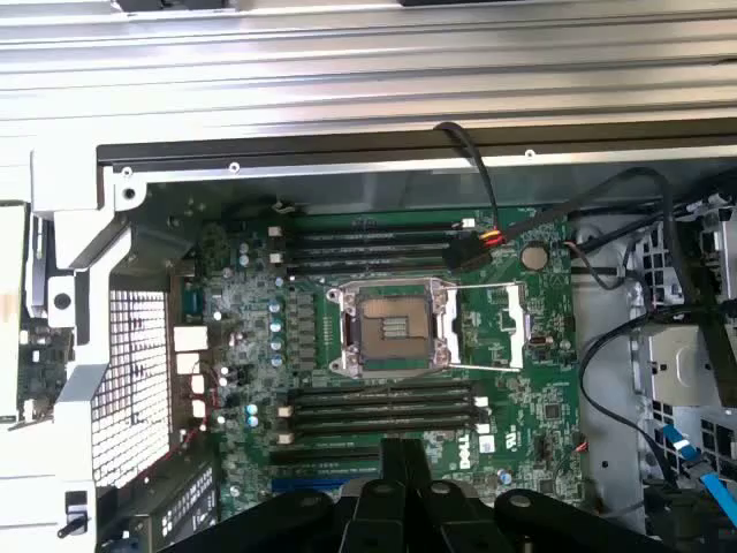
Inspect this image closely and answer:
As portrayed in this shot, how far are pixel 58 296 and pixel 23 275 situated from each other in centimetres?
10.7

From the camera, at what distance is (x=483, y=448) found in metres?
0.35

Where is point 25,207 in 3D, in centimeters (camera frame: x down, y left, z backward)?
(-5.0, 22.9, -30.0)

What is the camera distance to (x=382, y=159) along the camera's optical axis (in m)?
0.21

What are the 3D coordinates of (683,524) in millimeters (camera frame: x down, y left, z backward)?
(155, -201, -286)

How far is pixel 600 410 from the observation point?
0.36m

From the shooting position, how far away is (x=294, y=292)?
1.178 feet

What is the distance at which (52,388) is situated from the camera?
1.049 feet

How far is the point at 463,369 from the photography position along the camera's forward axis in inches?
14.04

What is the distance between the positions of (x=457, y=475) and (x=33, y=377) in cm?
31.2

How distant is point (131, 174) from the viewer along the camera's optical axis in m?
0.21

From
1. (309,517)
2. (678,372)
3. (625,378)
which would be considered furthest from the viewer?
(625,378)

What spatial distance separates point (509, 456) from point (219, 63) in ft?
1.32

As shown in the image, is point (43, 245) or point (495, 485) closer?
point (43, 245)

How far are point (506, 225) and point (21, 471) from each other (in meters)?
0.44

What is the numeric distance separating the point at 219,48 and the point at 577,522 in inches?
16.54

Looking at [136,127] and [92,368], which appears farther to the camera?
[136,127]

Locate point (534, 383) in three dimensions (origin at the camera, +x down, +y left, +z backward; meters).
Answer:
(0.080, -0.132, -0.356)

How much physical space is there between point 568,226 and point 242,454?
0.32m

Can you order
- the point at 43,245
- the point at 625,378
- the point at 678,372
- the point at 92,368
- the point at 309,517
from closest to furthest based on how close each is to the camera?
the point at 309,517 → the point at 92,368 → the point at 678,372 → the point at 43,245 → the point at 625,378

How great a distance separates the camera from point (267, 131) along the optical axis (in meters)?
0.38

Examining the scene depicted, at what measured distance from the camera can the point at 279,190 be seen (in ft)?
0.89

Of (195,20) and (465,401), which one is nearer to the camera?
(465,401)
